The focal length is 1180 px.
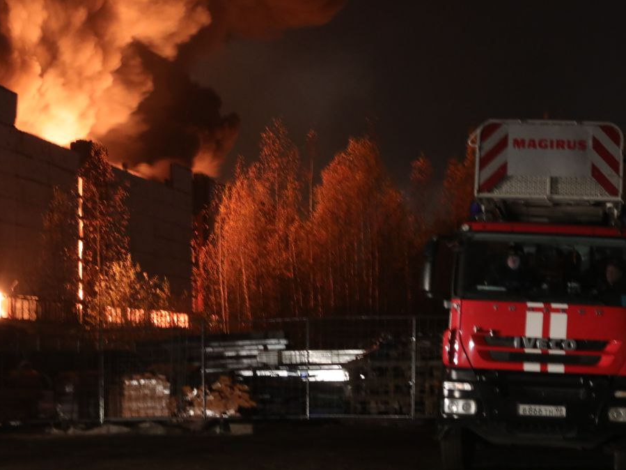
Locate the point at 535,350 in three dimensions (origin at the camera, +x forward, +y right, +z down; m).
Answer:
(11.67, 2.18, 1.13)

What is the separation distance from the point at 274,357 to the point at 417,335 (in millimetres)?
2801

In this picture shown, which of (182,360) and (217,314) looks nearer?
(182,360)

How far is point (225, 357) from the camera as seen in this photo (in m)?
20.9

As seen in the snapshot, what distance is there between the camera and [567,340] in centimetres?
1166

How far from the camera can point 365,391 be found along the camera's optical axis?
19219 mm

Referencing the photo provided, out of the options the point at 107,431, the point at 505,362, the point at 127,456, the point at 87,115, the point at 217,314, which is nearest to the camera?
the point at 505,362

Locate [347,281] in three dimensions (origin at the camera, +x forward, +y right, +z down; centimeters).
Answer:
(4579, 132, 179)

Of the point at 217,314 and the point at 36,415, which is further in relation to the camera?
the point at 217,314

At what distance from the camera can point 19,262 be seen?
145ft

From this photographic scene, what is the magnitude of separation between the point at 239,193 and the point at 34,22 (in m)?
24.5

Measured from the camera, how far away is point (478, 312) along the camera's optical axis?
1174cm

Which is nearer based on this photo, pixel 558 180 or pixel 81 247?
pixel 558 180

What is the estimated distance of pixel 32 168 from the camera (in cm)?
4564

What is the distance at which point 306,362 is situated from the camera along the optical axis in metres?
19.9

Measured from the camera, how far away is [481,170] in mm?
12597

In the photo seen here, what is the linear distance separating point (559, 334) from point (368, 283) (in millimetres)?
34529

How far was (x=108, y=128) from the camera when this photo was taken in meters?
65.6

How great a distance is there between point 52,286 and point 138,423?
1113 inches

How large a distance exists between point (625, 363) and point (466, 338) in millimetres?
1539

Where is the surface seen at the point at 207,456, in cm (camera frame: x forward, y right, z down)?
(1376, -123, 258)

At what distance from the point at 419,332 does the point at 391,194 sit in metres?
30.7

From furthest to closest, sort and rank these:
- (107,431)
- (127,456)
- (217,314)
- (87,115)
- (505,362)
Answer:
(87,115) > (217,314) > (107,431) > (127,456) > (505,362)
